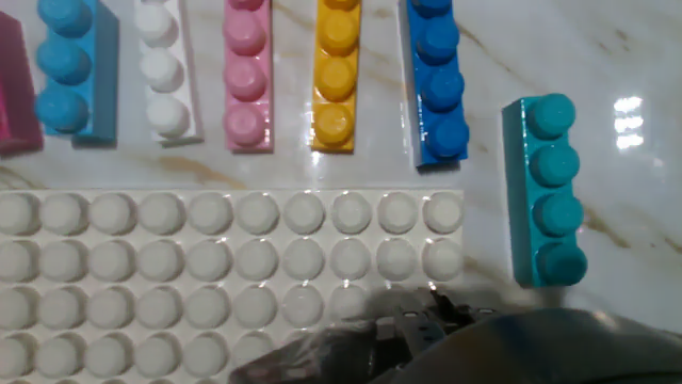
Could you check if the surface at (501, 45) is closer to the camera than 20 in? yep
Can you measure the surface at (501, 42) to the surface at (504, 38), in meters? Just about 0.002 m.
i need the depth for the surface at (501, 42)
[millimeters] It's 241 mm away.
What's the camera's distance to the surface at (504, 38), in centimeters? It's 24.1 cm away.
